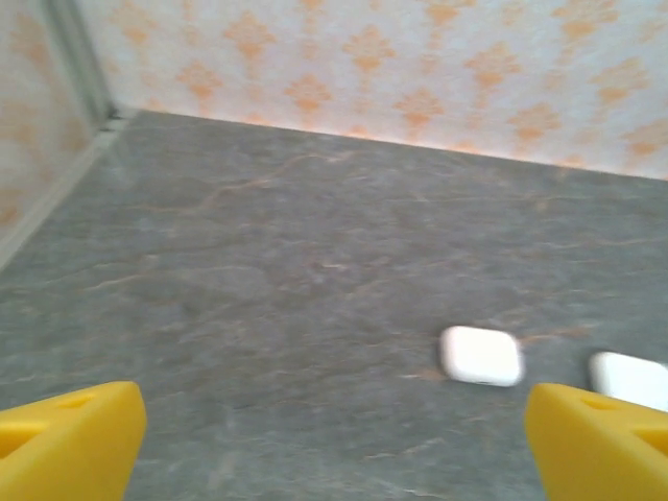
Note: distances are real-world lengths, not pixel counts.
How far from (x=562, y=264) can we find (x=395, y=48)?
0.977 feet

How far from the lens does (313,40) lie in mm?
476

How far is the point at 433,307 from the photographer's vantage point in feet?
1.185

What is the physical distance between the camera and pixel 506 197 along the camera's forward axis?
1.533 feet

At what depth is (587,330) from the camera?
13.92 inches

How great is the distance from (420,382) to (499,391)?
6.1cm

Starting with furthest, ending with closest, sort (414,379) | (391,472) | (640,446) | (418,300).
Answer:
(418,300)
(414,379)
(391,472)
(640,446)

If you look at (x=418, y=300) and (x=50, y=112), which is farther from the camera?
(x=50, y=112)

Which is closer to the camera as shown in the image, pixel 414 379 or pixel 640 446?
pixel 640 446

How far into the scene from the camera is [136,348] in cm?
32.0

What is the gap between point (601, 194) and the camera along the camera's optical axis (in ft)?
1.577

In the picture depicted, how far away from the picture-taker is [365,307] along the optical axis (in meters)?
0.357

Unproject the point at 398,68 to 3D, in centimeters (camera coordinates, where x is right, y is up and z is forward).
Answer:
(8.2, 21.7, 48.4)

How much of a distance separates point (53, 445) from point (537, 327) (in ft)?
1.197

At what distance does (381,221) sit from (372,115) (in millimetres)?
178

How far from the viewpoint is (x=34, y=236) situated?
1.277 feet

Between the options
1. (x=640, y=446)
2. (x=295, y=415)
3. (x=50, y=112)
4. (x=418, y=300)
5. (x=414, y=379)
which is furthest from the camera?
(x=50, y=112)

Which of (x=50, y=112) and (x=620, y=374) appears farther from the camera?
(x=50, y=112)

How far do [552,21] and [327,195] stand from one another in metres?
0.299

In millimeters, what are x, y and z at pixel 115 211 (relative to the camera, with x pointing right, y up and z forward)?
(-219, 41, 418)

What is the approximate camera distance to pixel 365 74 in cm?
49.5

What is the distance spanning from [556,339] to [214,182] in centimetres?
37.2

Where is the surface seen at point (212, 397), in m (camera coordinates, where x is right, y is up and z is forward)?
(-0.085, -0.106, 0.298)
